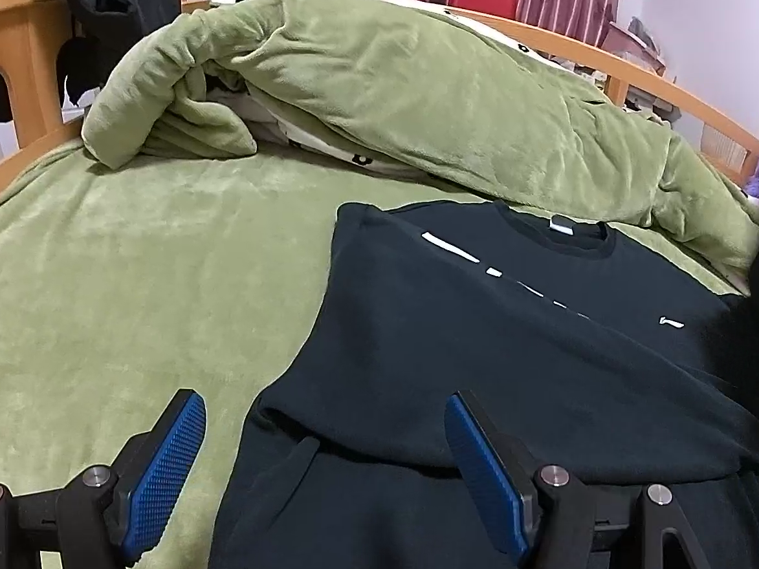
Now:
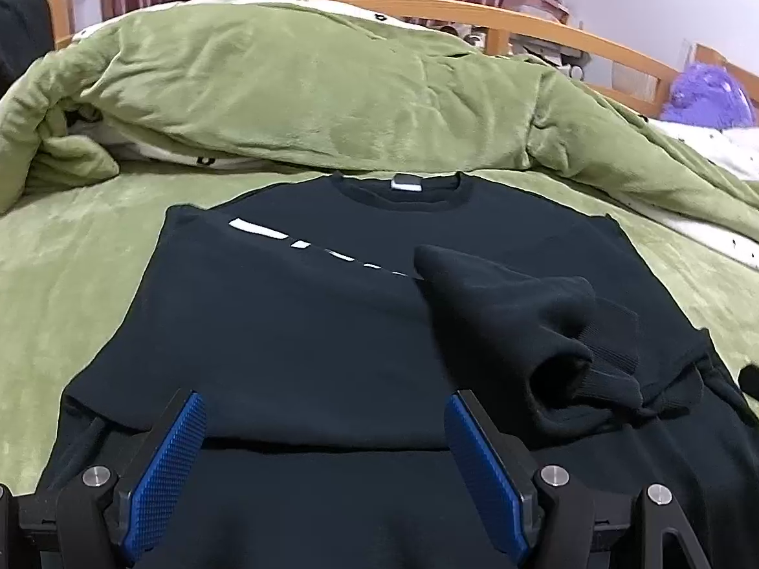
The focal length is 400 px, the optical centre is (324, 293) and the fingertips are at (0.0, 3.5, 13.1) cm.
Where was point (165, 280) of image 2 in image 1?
[365, 287]
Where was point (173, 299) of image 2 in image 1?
[382, 310]
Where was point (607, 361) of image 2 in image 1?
[712, 417]
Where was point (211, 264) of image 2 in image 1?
[418, 278]
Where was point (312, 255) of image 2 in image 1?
[506, 285]
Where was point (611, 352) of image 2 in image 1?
[717, 411]
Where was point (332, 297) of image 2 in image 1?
[531, 333]
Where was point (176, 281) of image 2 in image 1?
[380, 291]
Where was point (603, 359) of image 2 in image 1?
[709, 415]
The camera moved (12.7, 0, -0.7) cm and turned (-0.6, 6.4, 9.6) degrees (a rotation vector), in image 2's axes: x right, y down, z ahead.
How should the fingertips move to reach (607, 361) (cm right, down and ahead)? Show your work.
Match in image 1: (712, 417)
Lens distortion: too large to triangulate
Depth: about 22.0 cm
Right of the camera: about 19.4 cm
Down from the camera: about 4.7 cm
From the fingertips = (right, down, depth) - fingertips = (19.4, 4.7, 22.0) - (0.0, 3.5, 13.1) = (19.4, 1.2, 8.9) cm
Between the fingers? no
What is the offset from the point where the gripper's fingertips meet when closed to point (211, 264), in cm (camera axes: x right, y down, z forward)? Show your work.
Match in image 1: (418, 278)
Lens distortion: small
Corrected for the turn = (418, 278) rotated by (0.6, -6.4, -9.6) degrees = (368, 263)
Disparity in x = 368 - 211 = 157 px
Pixels from centre = 368 - 324 = 44 px
Depth = (focal length * move right - pixels from centre * move ahead) / disparity = (400 * 12.7 - 44 * (-0.7)) / 157 = (5080 - (-30.8)) / 157 = 5110.8 / 157 = 32.6 cm
Right of the camera: about -9.5 cm
Down from the camera: about -2.5 cm
From the fingertips = (right, down, depth) - fingertips = (-9.5, -2.5, 32.6) - (0.0, 3.5, 13.1) = (-9.5, -6.0, 19.5) cm
Between the fingers? no
